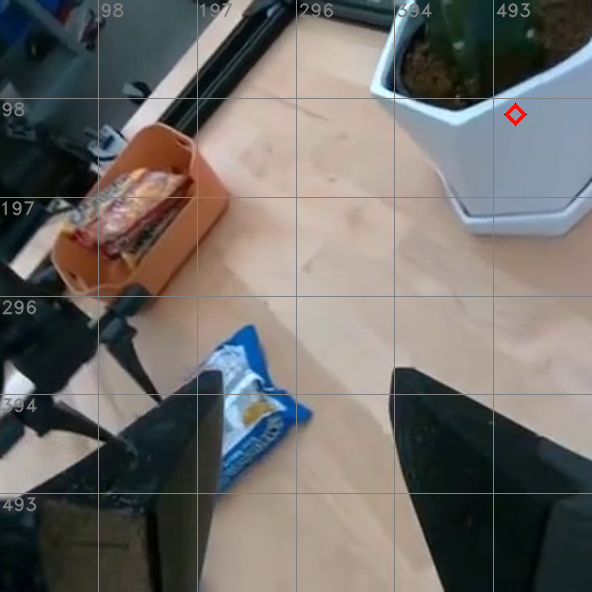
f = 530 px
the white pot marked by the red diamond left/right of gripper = right
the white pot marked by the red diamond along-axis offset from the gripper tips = 8 inches
